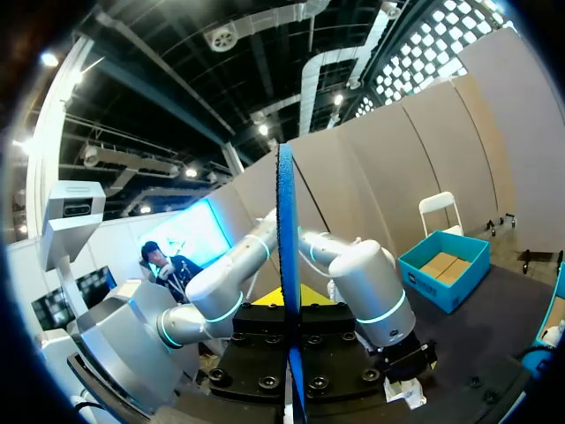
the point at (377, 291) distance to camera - 0.238 m
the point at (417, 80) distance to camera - 3.000 m
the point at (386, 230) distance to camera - 1.955 m
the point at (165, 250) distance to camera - 1.745 m
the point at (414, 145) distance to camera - 1.629 m
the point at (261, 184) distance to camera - 1.901 m
